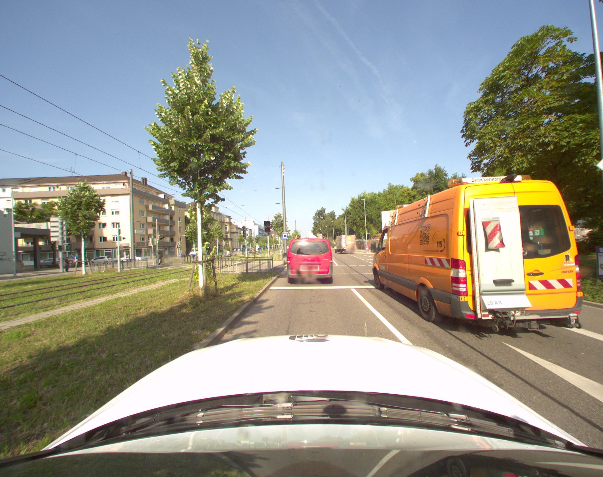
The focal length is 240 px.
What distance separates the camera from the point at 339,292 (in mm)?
7665

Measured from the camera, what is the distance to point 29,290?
35.4 ft

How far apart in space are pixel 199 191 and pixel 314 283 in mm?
5390

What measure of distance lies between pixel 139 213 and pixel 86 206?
141 ft

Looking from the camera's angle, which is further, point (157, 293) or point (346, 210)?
point (346, 210)

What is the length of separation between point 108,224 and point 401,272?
205 feet

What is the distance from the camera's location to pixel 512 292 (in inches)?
140

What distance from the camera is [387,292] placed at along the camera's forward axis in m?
7.65

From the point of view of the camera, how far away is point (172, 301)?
22.1 feet

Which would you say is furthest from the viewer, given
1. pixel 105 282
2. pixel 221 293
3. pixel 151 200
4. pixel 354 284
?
pixel 151 200

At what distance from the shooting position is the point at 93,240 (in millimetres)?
51556

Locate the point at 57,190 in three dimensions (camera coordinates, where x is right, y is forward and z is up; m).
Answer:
(-52.37, 53.35, 10.09)

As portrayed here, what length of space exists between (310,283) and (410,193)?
7476 centimetres

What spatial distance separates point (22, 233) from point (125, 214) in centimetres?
2210

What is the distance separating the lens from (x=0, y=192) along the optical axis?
5369 cm

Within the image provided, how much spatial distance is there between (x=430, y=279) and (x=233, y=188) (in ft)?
17.8

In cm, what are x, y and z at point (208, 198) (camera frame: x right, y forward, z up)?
(-265, 701, 113)

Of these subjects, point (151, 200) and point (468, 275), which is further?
point (151, 200)

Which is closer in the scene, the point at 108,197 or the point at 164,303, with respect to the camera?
the point at 164,303

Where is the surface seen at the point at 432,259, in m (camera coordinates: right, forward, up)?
(2.50, 4.51, -0.40)

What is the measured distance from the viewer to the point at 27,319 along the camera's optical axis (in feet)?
18.0

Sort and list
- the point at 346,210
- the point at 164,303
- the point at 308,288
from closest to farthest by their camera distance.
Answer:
the point at 164,303 < the point at 308,288 < the point at 346,210

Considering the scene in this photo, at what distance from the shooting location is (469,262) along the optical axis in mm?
3648
